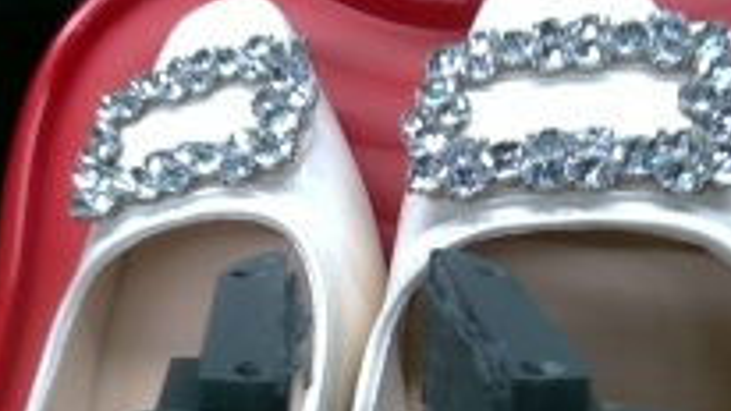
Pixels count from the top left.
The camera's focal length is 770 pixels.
Seen from the camera, the point at <495, 100> lies at a depth of 6 inches.
The z-distance from the camera to the point at <505, 118> is 6 inches.
From the lens, the point at <97, 267> is about 6 inches away.
